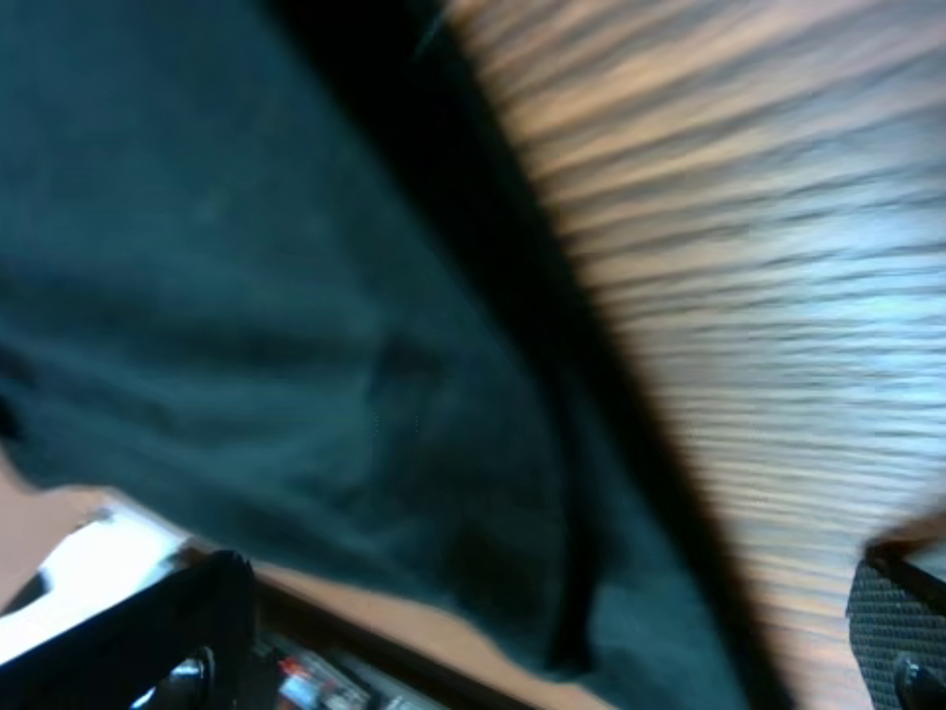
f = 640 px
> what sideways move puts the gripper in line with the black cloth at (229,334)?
0.07 m left, approximately.
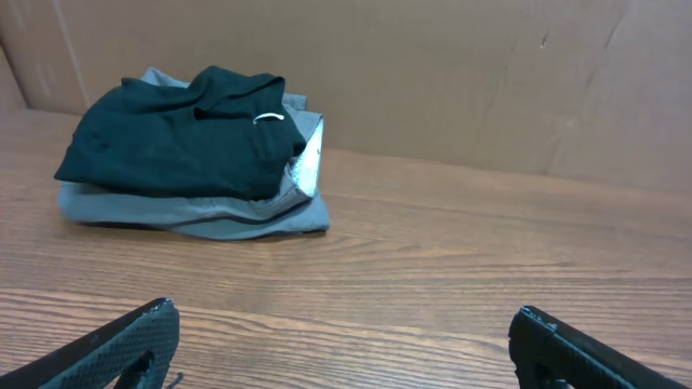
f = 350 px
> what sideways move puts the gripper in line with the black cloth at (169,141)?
0.18 m left, approximately.
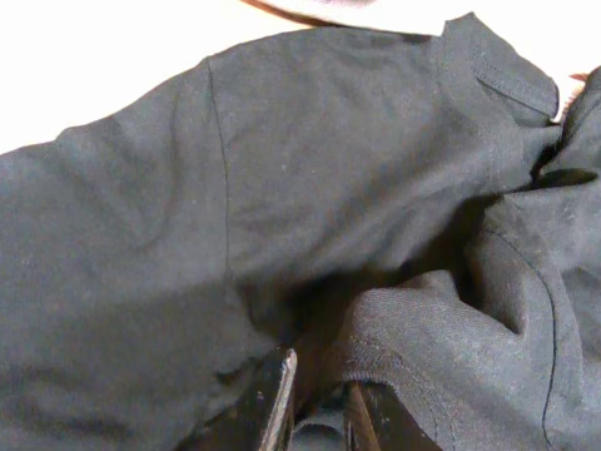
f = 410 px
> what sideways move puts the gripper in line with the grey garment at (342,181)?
0.01 m right, approximately.
